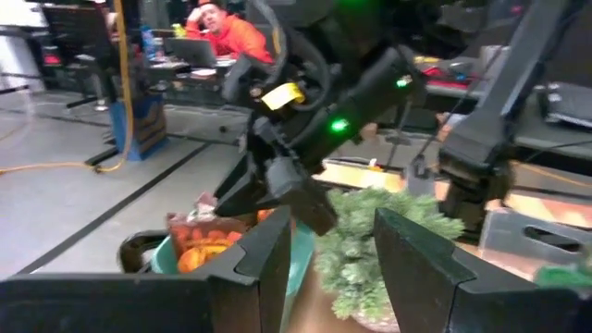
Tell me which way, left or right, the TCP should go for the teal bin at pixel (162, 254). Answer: left
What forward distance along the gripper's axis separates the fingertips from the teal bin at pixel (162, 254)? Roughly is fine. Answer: about 6 inches
